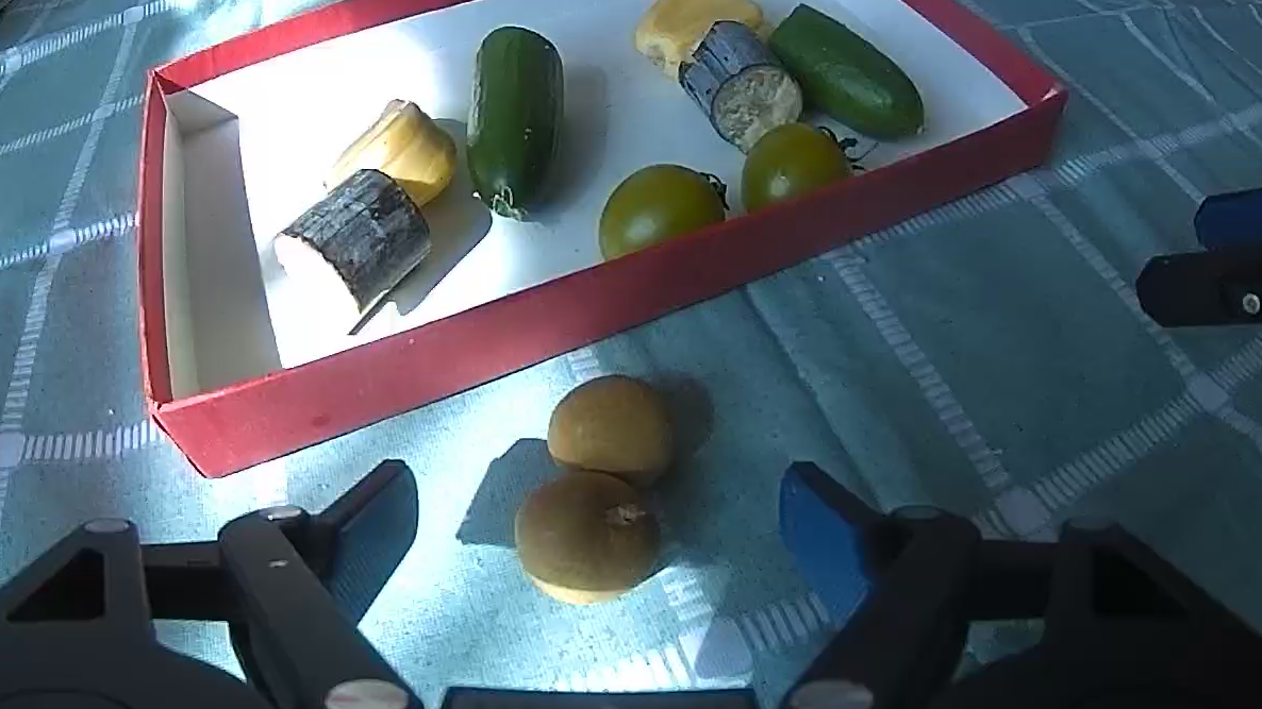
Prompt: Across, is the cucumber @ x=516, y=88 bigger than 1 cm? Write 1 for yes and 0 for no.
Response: 1

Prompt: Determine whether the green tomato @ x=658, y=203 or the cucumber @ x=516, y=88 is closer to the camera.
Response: The green tomato

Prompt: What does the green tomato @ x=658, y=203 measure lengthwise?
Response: 3.5 cm

